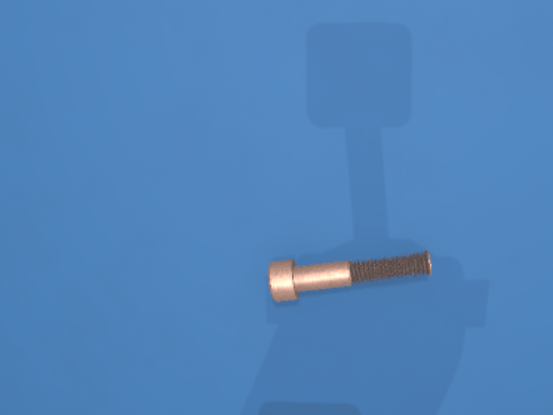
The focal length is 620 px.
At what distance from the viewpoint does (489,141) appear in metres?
0.267

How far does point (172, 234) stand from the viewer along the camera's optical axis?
0.298 m

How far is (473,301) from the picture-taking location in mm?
286

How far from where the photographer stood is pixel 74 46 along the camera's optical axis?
0.927ft

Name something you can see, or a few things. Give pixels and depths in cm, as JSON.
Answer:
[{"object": "bolt", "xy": [340, 273], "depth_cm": 27.5}]

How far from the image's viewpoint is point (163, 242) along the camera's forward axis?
0.299 metres

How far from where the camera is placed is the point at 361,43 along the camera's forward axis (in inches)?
10.43

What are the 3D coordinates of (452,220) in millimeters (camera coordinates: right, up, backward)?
(81, -6, -278)

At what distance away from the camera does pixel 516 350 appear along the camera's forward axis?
0.948ft

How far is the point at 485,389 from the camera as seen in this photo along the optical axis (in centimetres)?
29.6

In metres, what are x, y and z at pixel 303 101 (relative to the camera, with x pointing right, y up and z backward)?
(0.012, 0.047, -0.274)
